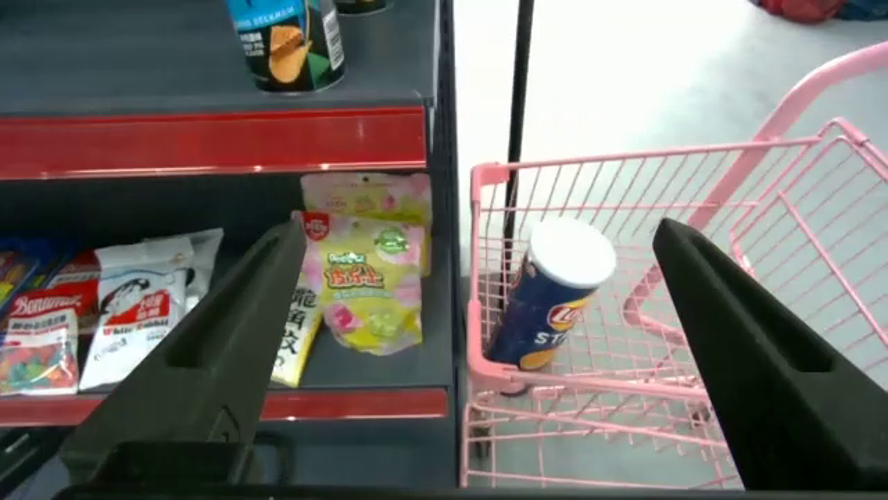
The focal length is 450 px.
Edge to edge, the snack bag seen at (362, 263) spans 14.9 cm.
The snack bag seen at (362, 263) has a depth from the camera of 55.9 cm.
